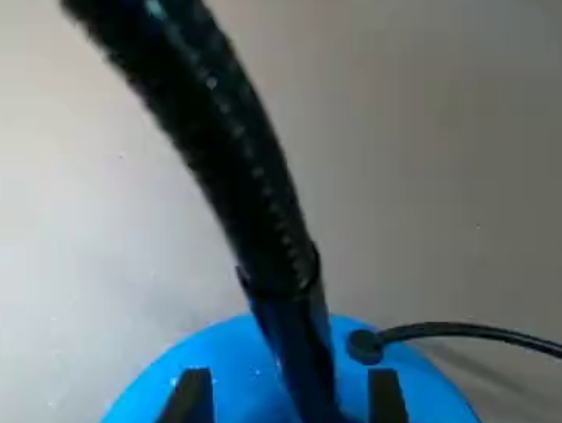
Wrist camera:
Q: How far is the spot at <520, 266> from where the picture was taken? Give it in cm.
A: ~21.3 centimetres.
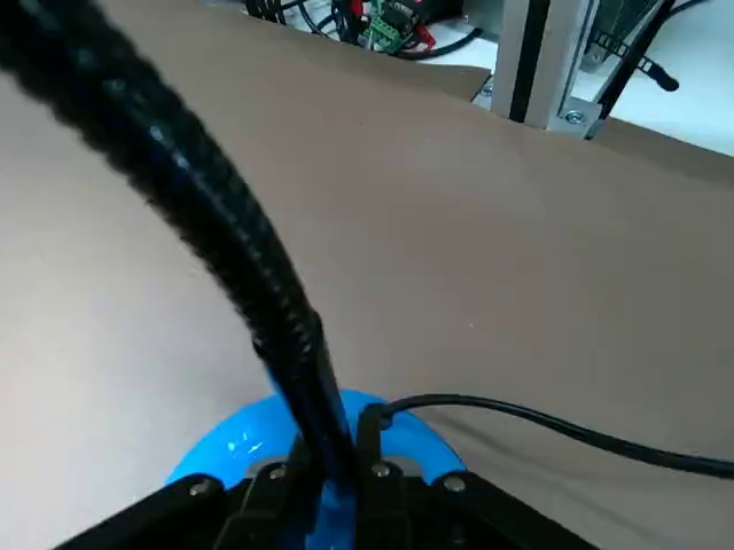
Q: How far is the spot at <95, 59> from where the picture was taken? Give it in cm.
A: ~4.0 centimetres.
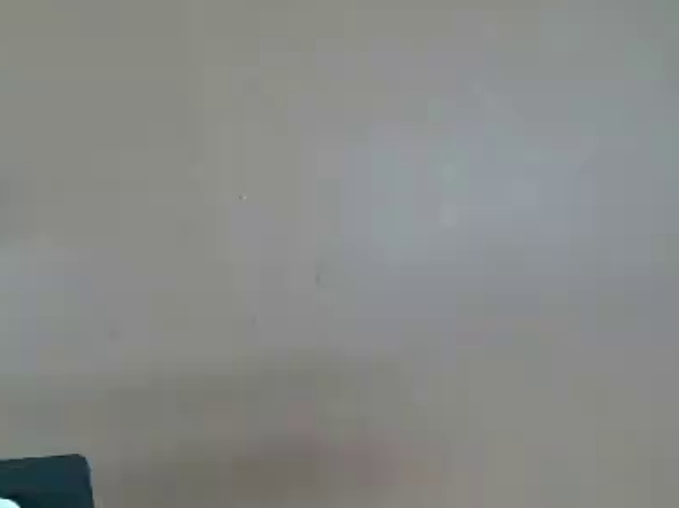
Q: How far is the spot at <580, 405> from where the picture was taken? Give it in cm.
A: ~60.1 centimetres.
